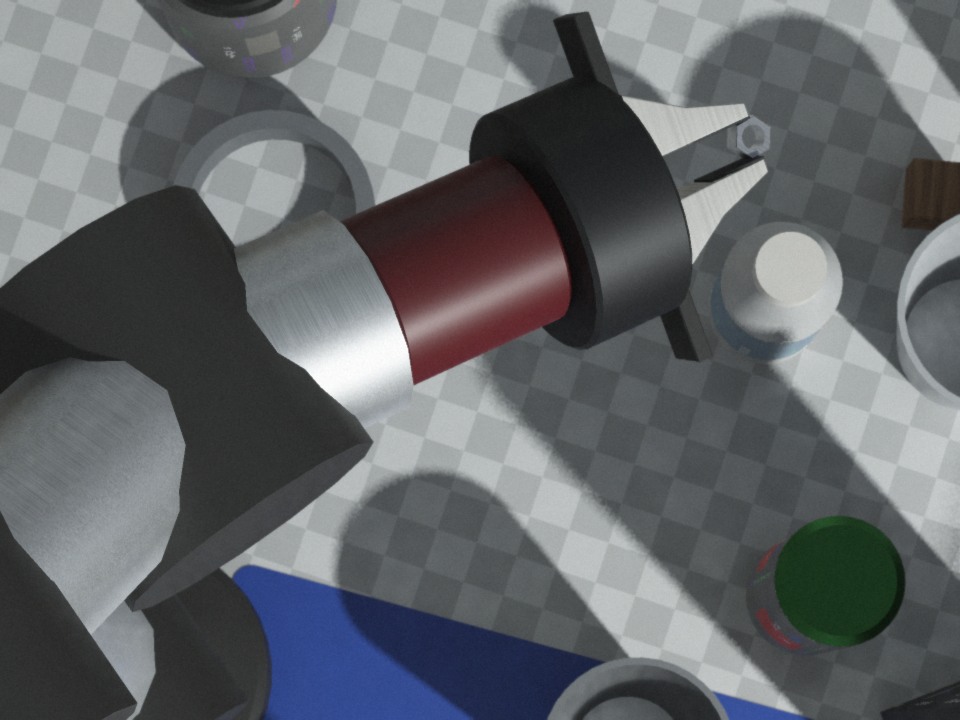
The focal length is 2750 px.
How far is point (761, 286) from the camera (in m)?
1.151
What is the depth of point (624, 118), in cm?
87.9
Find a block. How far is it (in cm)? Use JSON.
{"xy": [930, 193], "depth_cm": 124.2}
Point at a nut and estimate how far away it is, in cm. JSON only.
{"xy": [760, 139], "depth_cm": 93.2}
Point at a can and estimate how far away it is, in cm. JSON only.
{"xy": [826, 587], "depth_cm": 111.1}
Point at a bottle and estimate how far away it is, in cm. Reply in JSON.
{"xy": [774, 292], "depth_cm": 114.9}
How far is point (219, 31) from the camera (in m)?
1.188
